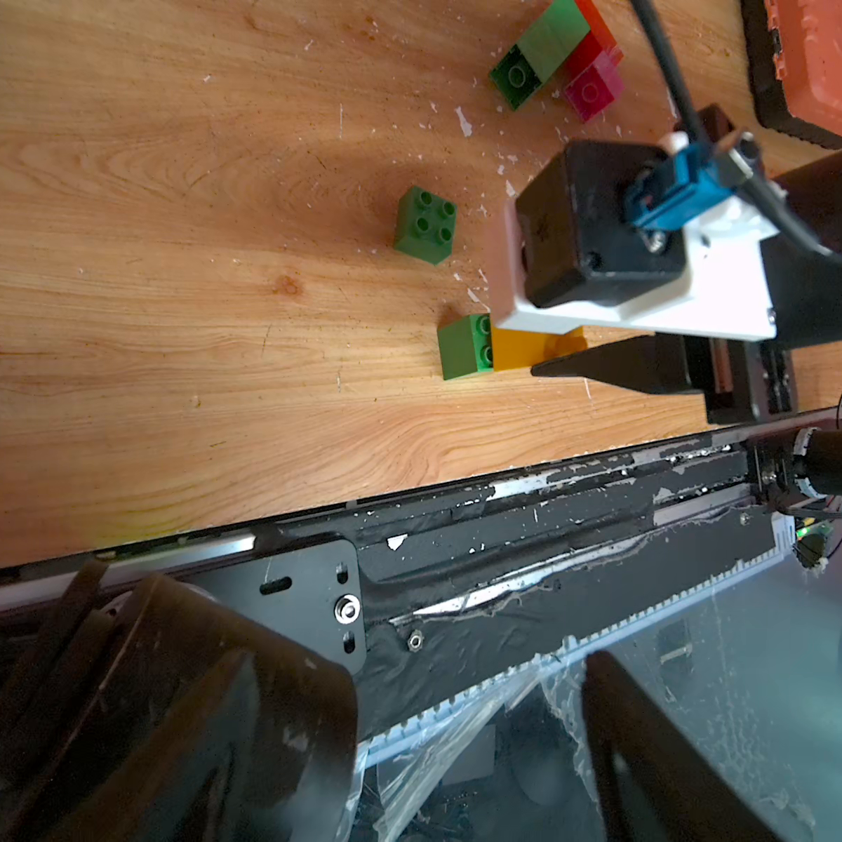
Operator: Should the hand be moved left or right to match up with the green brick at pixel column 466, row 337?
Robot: From what I can see, right.
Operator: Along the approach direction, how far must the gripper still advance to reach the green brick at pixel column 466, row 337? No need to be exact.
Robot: Close to 20 cm.
